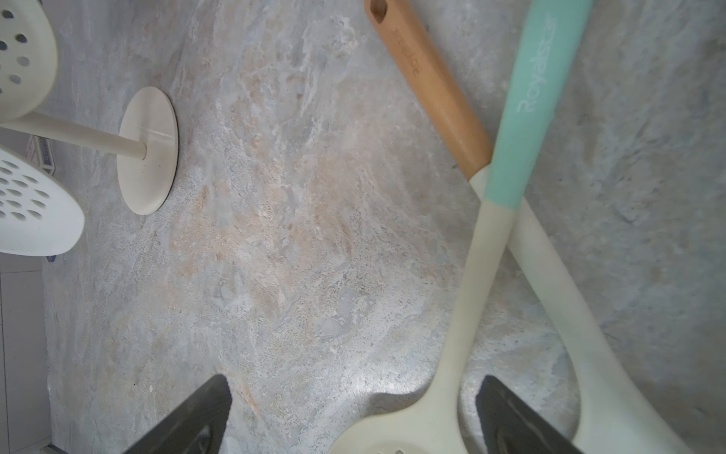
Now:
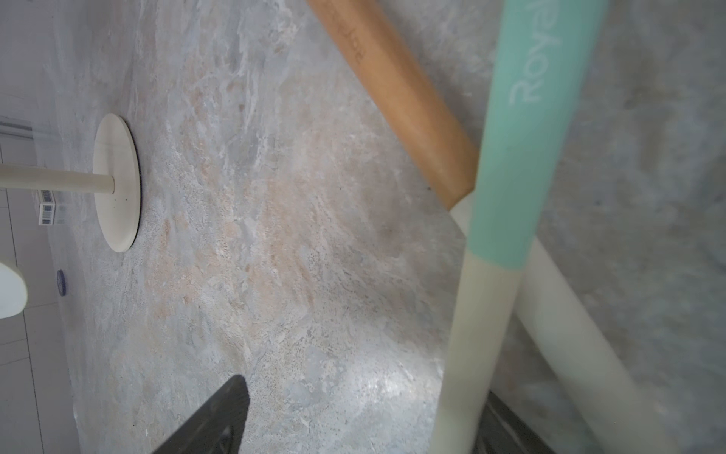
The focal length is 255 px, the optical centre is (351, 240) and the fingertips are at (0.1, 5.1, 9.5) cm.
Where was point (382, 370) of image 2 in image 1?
[406, 299]
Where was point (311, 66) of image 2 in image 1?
[367, 72]
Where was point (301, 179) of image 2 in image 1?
[350, 156]
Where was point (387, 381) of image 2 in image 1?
[409, 307]
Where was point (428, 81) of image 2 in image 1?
[461, 94]
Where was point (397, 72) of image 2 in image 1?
[443, 85]
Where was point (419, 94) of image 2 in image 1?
[456, 101]
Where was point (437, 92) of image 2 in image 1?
[468, 101]
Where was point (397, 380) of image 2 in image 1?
[418, 305]
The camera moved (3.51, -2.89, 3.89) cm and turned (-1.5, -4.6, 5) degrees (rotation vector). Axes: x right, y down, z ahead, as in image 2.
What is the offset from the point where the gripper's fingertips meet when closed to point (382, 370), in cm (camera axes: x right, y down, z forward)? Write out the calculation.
In image 1: (406, 299)
Lens distortion: small
Without the rotation = (406, 299) rotated by (1.5, 4.6, -5) degrees = (432, 287)
Shift in y = 287 - 370 = -83 px
Pixels from centre = 287 - 240 = 47 px
Depth = (focal length · move down - pixels from centre · move ahead) / shift = (255 · (-2.89) - 47 · 3.89) / (-83) = (-736.95 - 182.83) / (-83) = -919.78 / (-83) = 11.1 cm
Right of the camera ≈ 1.3 cm
Down from the camera ≈ 5.3 cm
Offset = (right, down, depth) - fingertips = (1.3, 5.3, 11.1) - (0.1, 5.1, 9.5) = (1.2, 0.2, 1.6) cm
Between the fingers? maybe
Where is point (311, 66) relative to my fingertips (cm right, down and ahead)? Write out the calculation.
In image 1: (367, 72)
Lens distortion: small
Without the rotation = (367, 72) rotated by (1.5, 4.6, -5) degrees = (373, 60)
Shift in x = 373 - 311 = 62 px
Pixels from centre = 373 - 351 = 22 px
Depth = (focal length · move right - pixels from centre · move ahead) / shift = (255 · 3.51 - 22 · 3.89) / 62 = (895.05 - 85.58) / 62 = 809.47 / 62 = 13.1 cm
Right of the camera ≈ -2.1 cm
Down from the camera ≈ -8.4 cm
Offset = (right, down, depth) - fingertips = (-2.1, -8.4, 13.1) - (0.1, 5.1, 9.5) = (-2.2, -13.5, 3.6) cm
Between the fingers? no
